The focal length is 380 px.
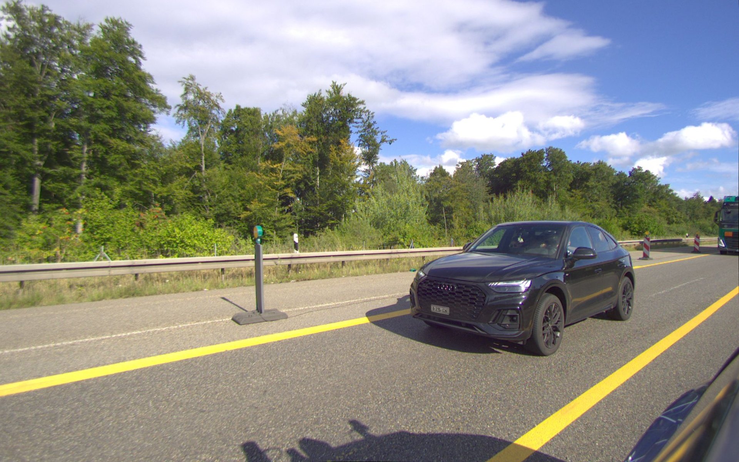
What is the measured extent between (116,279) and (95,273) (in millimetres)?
724

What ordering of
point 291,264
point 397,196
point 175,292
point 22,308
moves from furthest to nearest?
point 397,196, point 291,264, point 175,292, point 22,308

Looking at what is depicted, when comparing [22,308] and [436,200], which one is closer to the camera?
[22,308]

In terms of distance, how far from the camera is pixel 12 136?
39.7 metres

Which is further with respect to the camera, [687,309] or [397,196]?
[397,196]

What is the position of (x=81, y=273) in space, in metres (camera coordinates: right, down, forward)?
(-5.93, 0.94, 7.98)

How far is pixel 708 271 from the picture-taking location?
45.1 ft

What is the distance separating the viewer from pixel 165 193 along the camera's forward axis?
3369cm

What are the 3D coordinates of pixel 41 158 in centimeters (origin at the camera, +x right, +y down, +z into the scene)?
(-3373, -682, 3989)

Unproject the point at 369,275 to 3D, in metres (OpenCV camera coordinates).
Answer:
(0.15, 1.45, 11.79)

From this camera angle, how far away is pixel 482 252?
6.40m

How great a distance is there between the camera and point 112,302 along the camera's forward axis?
24.6ft

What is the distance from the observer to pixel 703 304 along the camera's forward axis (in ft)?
25.1

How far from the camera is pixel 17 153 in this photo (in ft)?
124

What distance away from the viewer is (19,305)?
23.5 ft

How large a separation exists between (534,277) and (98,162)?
157ft

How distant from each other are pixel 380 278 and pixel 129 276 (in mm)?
6597

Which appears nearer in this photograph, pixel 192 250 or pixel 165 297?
pixel 165 297

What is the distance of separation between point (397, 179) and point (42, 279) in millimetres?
32958

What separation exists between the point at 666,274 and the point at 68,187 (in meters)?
50.8

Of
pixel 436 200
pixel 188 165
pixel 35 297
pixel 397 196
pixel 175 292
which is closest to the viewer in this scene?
pixel 35 297

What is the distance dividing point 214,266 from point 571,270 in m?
8.10

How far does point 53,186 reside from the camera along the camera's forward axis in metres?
41.4
